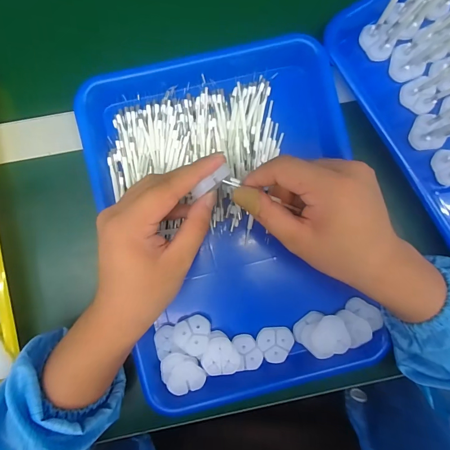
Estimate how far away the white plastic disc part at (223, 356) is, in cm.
31.5
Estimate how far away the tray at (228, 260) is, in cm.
33.0
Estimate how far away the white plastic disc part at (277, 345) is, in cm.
32.5
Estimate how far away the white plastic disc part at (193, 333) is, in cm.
31.5
